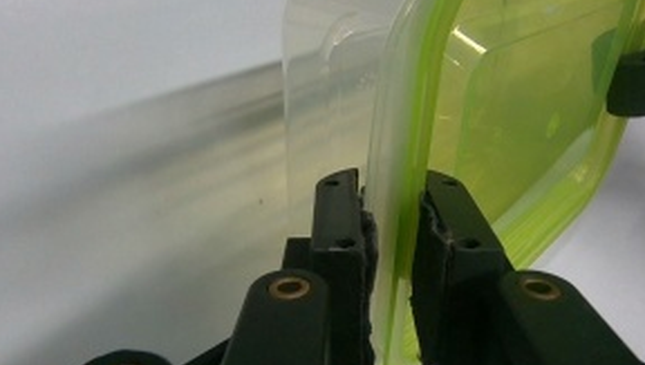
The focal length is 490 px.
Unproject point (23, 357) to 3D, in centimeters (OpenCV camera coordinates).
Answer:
(-7.2, 4.2, 11.7)

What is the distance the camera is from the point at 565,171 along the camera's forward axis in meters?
0.202

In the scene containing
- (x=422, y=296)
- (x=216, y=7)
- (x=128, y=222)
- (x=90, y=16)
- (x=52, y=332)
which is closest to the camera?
(x=422, y=296)

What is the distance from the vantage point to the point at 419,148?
0.093m

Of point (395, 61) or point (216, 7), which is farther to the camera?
point (216, 7)

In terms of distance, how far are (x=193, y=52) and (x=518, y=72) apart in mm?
117

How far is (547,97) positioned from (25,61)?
17.6 cm

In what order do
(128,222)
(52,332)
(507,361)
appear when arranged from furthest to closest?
(128,222) > (52,332) > (507,361)

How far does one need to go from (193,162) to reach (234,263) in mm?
37

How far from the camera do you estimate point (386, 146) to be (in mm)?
93

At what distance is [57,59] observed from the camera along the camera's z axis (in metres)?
0.162

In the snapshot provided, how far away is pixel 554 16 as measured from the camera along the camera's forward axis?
0.150 metres

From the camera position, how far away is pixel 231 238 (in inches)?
6.08

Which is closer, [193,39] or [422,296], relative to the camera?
[422,296]

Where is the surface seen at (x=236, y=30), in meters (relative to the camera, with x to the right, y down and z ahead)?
(-0.035, -0.062, 0.201)

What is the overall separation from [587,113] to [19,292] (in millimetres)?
201

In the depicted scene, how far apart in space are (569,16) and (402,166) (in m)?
0.103

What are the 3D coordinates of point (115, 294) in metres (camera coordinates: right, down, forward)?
(-0.056, 0.030, 0.132)

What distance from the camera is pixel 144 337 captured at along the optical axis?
13.0 centimetres

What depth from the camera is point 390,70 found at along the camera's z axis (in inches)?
3.46

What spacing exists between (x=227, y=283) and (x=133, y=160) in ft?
0.161

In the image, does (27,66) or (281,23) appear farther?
(281,23)

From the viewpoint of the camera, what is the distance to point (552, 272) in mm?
205
